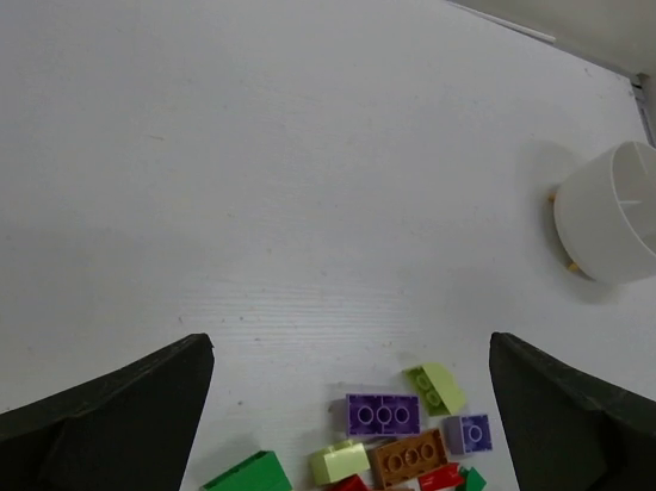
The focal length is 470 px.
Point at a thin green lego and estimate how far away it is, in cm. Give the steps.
Location: (443, 398)
Edge pixels: (422, 363), (453, 414)
Size in pixels = √((453 − 422)² + (414 − 363)²) = 60 px
Real size ≈ 4.8 cm
Depth = focal length × real size / size in pixels = 470 × 4.8 / 60 = 37.6 cm
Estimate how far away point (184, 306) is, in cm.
33.7
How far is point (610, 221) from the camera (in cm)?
47.0
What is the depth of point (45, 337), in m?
0.294
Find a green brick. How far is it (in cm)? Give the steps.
Location: (342, 459)
Edge pixels: (312, 472), (365, 451)
Size in pixels = √((365 − 312)² + (472 − 451)²) = 57 px
Real size ≈ 4.1 cm
Depth = focal length × real size / size in pixels = 470 × 4.1 / 57 = 33.8 cm
